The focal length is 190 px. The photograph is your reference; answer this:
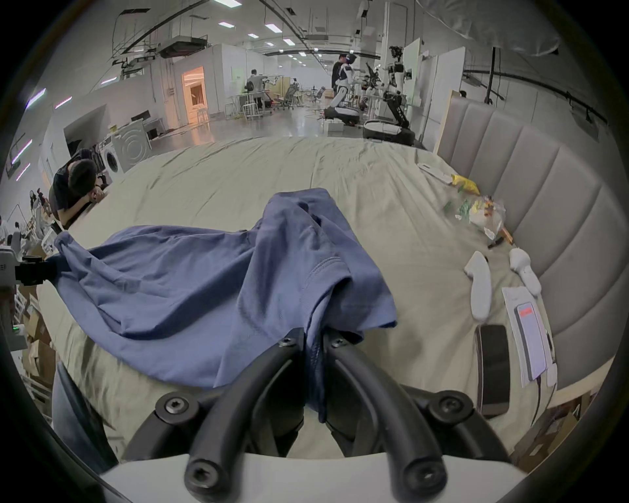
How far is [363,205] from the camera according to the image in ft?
1.295

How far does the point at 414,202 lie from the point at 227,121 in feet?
19.360

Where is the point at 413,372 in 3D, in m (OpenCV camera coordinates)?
(0.123, 0.151, 0.179)

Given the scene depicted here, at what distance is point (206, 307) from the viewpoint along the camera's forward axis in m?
0.205

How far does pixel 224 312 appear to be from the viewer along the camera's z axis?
0.671ft

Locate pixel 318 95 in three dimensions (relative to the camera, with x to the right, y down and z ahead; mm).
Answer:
(118, -5242, 4816)

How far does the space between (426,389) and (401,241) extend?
25.2cm

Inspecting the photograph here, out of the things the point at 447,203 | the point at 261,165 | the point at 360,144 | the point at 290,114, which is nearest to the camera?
the point at 447,203

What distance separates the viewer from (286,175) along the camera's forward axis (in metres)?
0.489

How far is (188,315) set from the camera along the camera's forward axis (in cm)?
19.4

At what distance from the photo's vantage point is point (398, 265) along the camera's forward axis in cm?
28.9

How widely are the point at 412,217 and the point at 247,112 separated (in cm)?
547.0

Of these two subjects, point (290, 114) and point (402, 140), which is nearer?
point (402, 140)

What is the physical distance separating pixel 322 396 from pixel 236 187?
19.21 inches

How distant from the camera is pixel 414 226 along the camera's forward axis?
0.355 metres

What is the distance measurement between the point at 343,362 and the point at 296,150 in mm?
722

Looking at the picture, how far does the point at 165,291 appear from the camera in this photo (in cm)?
21.6

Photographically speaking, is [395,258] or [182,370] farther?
[395,258]

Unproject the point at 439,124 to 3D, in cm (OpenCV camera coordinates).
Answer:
(175.3, -178.2, 181.7)

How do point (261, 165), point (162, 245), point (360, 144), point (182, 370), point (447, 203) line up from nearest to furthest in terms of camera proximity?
point (182, 370)
point (162, 245)
point (447, 203)
point (261, 165)
point (360, 144)

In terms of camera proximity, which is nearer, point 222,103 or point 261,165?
point 261,165

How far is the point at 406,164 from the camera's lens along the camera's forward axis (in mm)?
589

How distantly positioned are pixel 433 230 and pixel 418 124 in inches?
138.77
